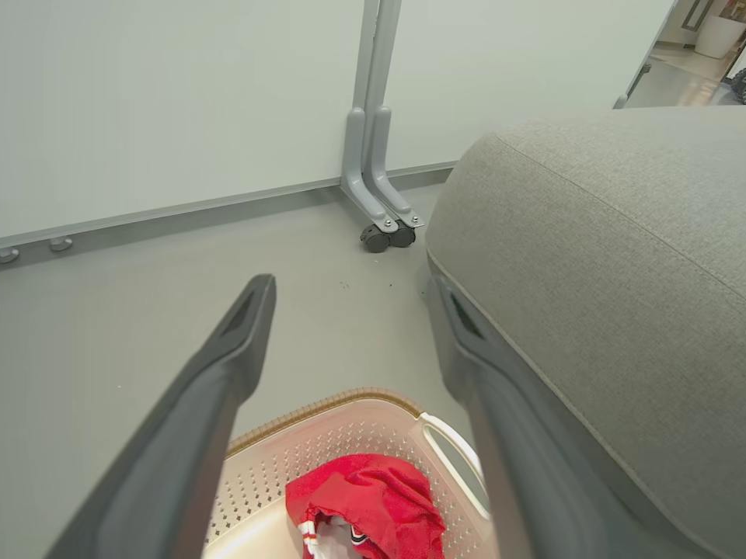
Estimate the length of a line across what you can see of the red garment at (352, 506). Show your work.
Real size ~ 15.1 cm
Edge pixels: (287, 506), (434, 506)
Size in pixels = 434 - 287 = 147 px
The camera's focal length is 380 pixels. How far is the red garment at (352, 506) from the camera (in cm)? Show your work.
Distance = focal length * real size / size in pixels = 380 * 15.1 / 147 = 39.0 cm
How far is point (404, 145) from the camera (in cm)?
91.2
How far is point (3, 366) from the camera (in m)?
0.528
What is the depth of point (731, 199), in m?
0.384
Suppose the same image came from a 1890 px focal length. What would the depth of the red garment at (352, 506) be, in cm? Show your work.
Distance = focal length * real size / size in pixels = 1890 * 15.1 / 147 = 194.1 cm
